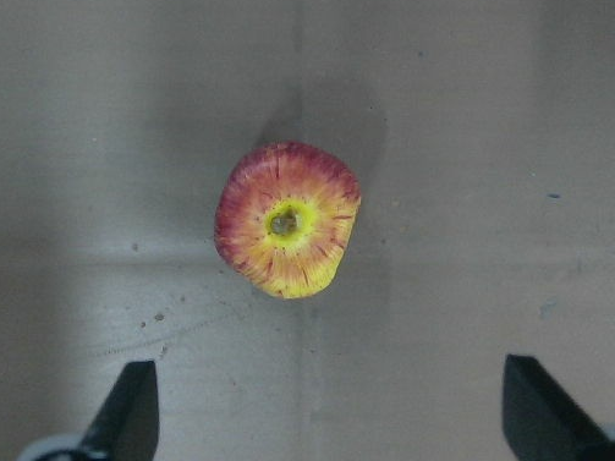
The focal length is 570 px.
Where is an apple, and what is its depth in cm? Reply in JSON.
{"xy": [291, 198], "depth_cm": 24.0}
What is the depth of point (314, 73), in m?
0.29
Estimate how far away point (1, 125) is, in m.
0.30
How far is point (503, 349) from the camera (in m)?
0.31
